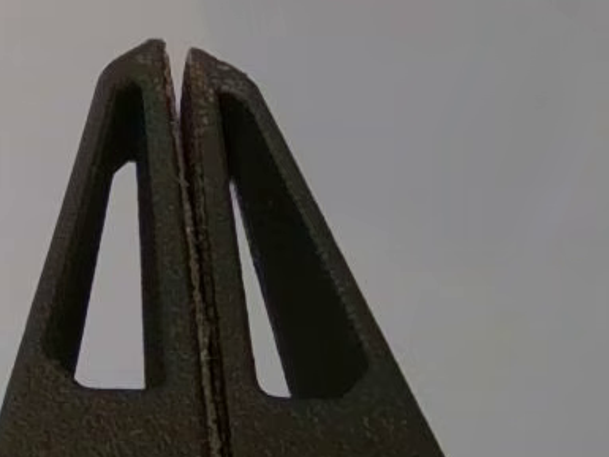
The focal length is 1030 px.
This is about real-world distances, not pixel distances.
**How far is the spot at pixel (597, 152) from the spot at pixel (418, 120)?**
76 mm

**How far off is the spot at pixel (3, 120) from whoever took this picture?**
350 mm

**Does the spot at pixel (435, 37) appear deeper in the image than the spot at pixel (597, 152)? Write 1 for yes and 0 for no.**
0

